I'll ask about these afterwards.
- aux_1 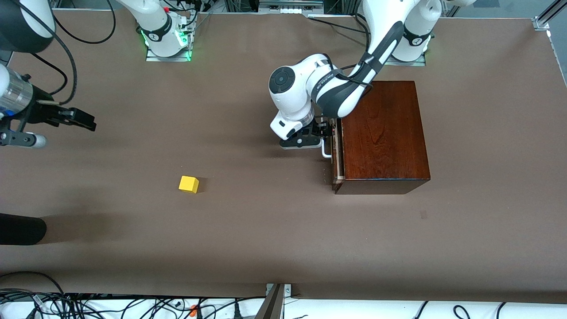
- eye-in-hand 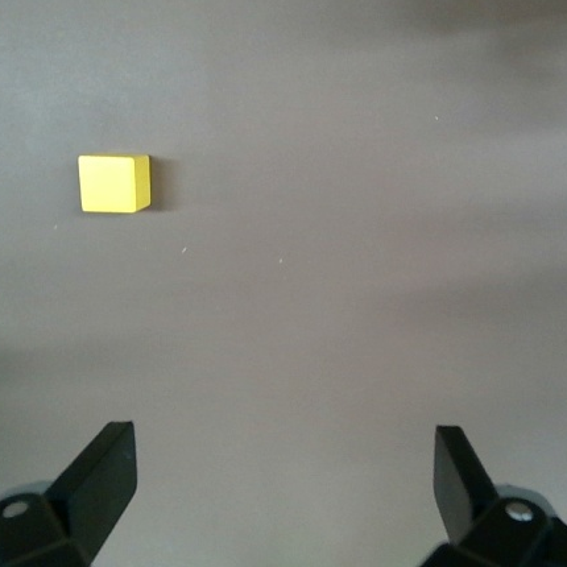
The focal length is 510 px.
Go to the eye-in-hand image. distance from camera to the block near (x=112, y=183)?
45.7 cm
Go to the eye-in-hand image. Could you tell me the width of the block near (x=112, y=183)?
6.3 cm
